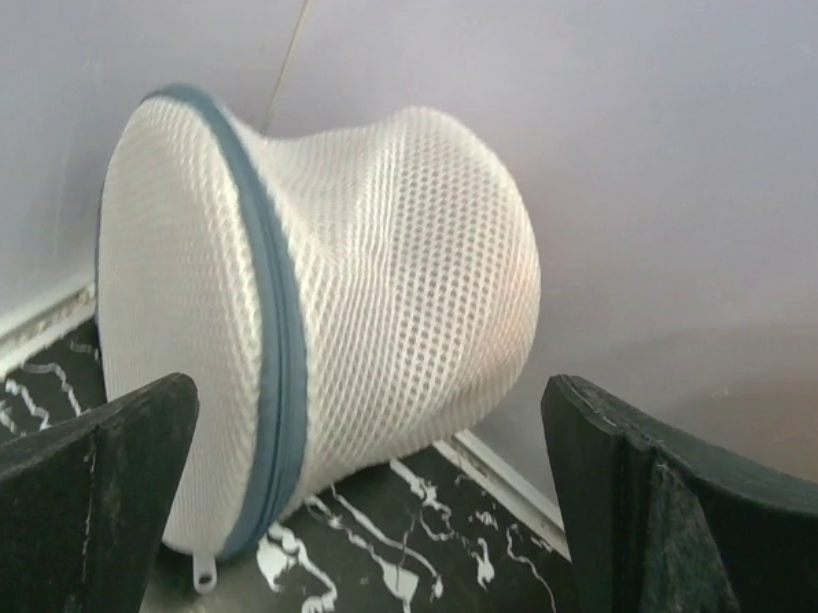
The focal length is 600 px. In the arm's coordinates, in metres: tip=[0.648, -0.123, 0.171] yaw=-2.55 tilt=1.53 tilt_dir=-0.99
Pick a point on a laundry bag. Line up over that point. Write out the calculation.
Laundry bag: at (320, 270)
Going straight down, the gripper lands at: (334, 431)
Error right in the picture ≈ -0.013 m
Error up in the picture ≈ 0.038 m
Picture right, in the arm's axes = (cos(yaw), sin(yaw)) = (cos(-2.55), sin(-2.55)) = (-0.830, -0.558)
Picture up, in the arm's axes = (-sin(yaw), cos(yaw)) = (0.558, -0.830)
Move = error right * picture right + error up * picture up = -0.013 * (-0.830, -0.558) + 0.038 * (0.558, -0.830) = (0.032, -0.024) m
New position = tip + move = (0.648, -0.123) + (0.032, -0.024) = (0.680, -0.147) m
Distance to move = sqrt(0.032^2 + (-0.024)^2) = 0.040 m
Lined up before moving (within 0.02 m)? 0.040 >= 0.02, so no
